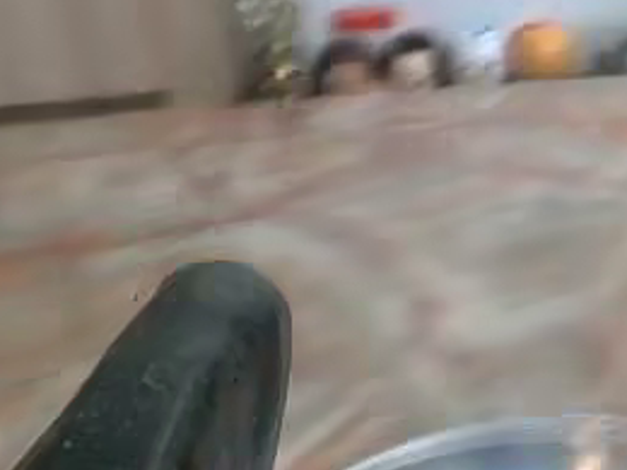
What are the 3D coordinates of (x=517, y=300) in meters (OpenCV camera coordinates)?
(0.105, 0.034, 0.492)

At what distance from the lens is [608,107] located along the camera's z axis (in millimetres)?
852

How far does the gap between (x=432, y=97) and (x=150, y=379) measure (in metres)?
0.877

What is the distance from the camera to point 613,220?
581mm

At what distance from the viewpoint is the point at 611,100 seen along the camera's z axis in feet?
2.847

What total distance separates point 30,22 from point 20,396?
2.162ft

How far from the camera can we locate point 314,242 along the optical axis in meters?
0.604

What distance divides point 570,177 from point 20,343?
0.374 metres

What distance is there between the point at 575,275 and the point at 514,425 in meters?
0.208

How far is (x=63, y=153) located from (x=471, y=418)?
1.862 ft

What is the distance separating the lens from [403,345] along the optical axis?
18.08 inches

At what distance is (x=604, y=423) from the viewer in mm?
316

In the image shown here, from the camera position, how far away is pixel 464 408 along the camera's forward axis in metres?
0.401

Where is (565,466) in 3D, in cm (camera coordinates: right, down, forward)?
(8.4, 7.7, 31.4)

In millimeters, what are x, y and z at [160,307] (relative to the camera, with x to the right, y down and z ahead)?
(-14, 7, 91)

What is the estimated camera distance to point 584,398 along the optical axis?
39.4 cm

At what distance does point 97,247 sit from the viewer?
2.107 ft
